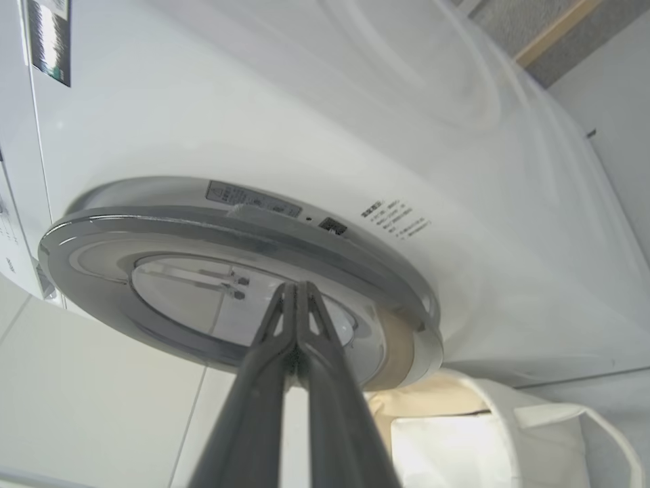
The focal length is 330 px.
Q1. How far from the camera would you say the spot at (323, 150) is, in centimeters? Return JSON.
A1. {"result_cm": 22.9}

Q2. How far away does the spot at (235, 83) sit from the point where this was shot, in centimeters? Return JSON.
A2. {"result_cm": 20.1}

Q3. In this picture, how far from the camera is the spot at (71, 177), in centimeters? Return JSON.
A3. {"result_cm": 28.0}

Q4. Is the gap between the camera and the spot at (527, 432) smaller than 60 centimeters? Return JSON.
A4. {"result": true}

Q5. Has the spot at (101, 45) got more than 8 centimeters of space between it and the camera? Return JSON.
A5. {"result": true}

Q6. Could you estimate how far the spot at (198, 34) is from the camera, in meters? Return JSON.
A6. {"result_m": 0.195}

